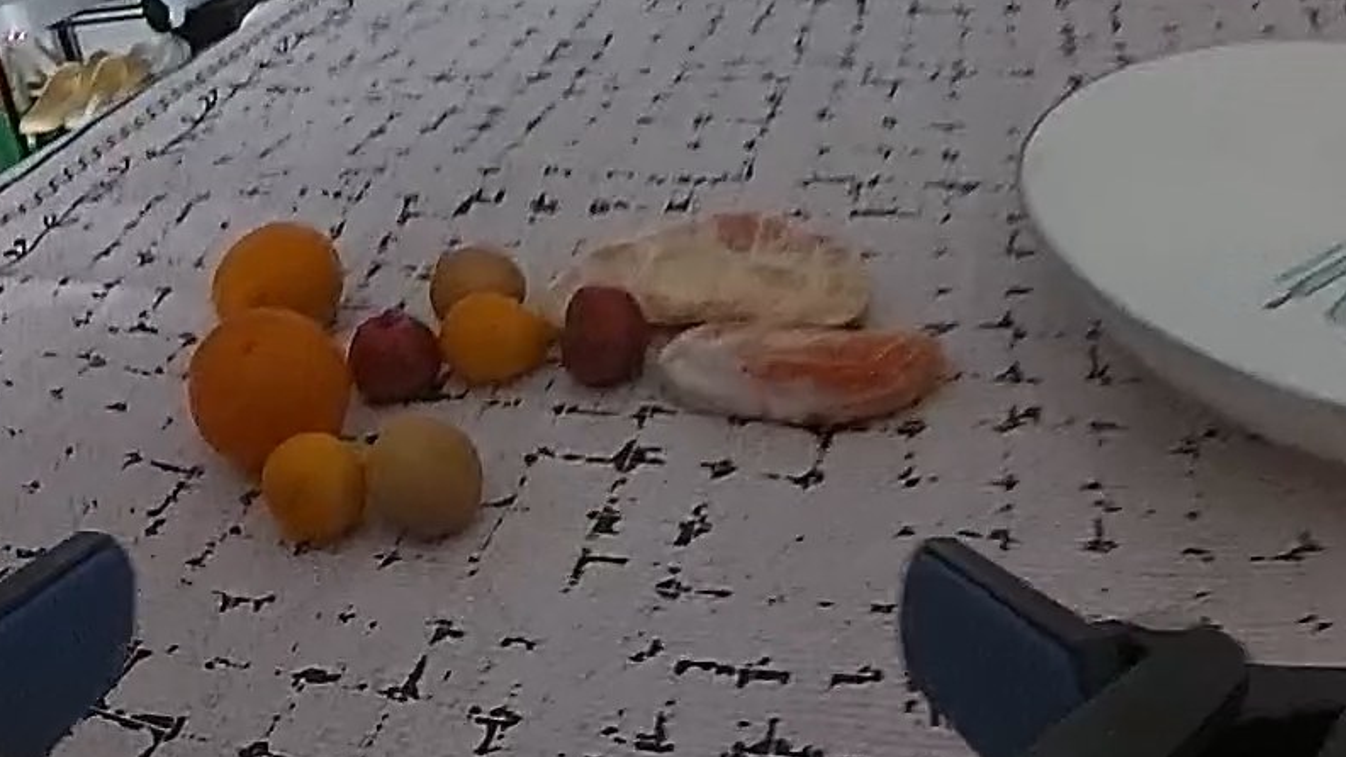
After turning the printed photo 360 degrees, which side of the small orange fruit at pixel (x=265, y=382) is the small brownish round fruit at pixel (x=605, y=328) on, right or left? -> Right
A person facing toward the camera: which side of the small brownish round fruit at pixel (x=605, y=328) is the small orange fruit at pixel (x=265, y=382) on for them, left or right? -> Right
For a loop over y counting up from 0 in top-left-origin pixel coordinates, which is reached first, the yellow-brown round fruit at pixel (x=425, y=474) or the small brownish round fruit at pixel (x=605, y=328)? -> The small brownish round fruit
